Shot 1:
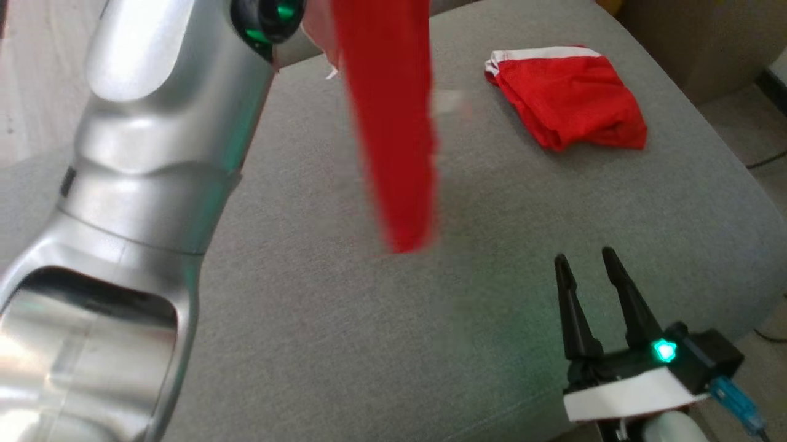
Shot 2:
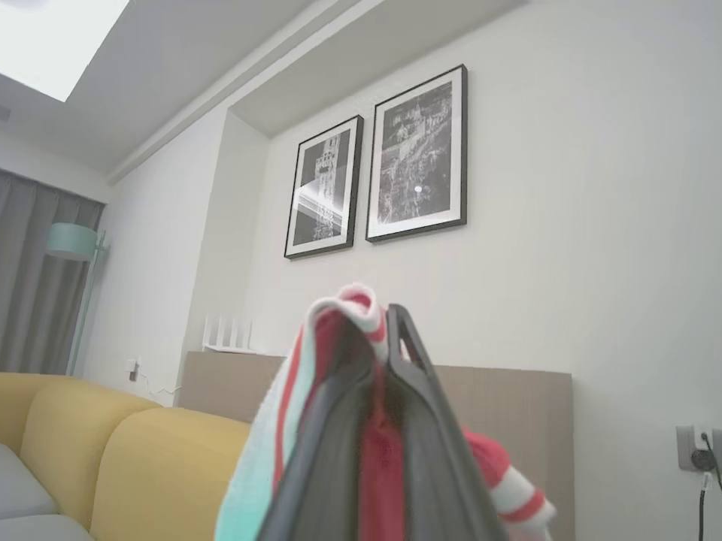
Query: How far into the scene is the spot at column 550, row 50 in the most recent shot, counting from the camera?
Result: 1.13 metres
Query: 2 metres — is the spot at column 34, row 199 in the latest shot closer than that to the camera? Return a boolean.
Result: false
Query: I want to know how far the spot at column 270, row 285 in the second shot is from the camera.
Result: 1.77 metres
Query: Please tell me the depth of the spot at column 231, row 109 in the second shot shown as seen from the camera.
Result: 1.93 metres
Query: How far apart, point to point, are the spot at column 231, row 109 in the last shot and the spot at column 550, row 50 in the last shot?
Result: 1.50 metres
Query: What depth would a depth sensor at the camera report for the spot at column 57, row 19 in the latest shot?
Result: 1.81 metres
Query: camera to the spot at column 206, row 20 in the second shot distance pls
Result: 1.70 metres
